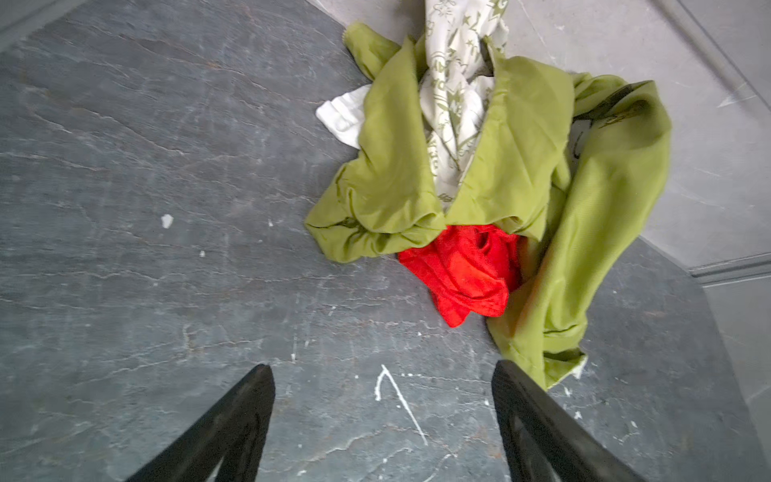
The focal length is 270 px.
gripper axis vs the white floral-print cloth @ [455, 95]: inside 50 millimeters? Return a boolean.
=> false
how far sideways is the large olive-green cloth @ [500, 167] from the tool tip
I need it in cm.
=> Centering the tool tip on the large olive-green cloth @ [500, 167] calls for a sideways translation of 10 centimeters to the right.
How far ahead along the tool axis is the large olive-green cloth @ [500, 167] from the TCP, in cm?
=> Only counting the approach direction, the large olive-green cloth @ [500, 167] is forward of the fingertip plane by 17 centimeters.
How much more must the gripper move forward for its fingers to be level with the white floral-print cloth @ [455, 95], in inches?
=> The forward distance from the fingertips along the gripper's pointing direction to the white floral-print cloth @ [455, 95] is 9 inches.
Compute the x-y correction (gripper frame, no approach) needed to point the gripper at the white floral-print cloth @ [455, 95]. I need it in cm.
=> To center the white floral-print cloth @ [455, 95] on the tool axis, the gripper moves 7 centimeters to the right and 8 centimeters up.
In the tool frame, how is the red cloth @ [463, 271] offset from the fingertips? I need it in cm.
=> Measured from the fingertips in the gripper frame, the red cloth @ [463, 271] lies 7 centimeters to the right, 5 centimeters down and 14 centimeters forward.
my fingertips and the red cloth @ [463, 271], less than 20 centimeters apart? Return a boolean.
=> true
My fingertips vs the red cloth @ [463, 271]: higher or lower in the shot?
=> The fingertips are lower in the shot.
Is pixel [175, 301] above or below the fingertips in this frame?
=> In the frame, pixel [175, 301] is above the fingertips.
